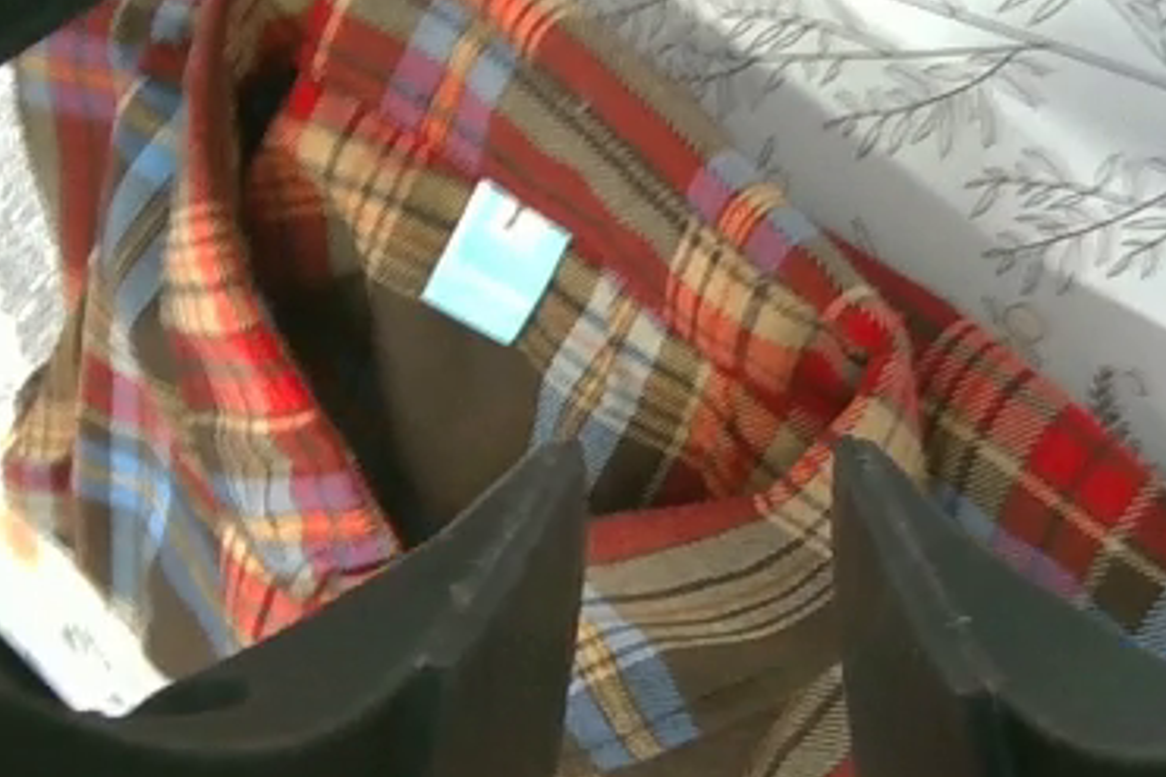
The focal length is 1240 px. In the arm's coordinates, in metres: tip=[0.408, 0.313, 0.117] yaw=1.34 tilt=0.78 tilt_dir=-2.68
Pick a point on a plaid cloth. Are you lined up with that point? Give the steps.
Plaid cloth: at (711, 341)
Going straight down, the gripper lands at: (873, 359)
Error right in the picture ≈ -0.033 m
Error up in the picture ≈ -0.006 m
Picture right, in the arm's axes = (cos(yaw), sin(yaw)) = (cos(1.34), sin(1.34)) = (0.229, 0.973)
Picture up, in the arm's axes = (-sin(yaw), cos(yaw)) = (-0.973, 0.229)
Move = error right × picture right + error up × picture up = -0.033 × (0.229, 0.973) + (-0.006) × (-0.973, 0.229) = (-0.002, -0.033) m
Goal = tip + move = (0.408, 0.313) + (-0.002, -0.033) = (0.406, 0.280) m
Length of the move = √((-0.002)² + (-0.033)²) = 0.033 m
Lined up (within 0.02 m)? 0.033 ≥ 0.02, so no
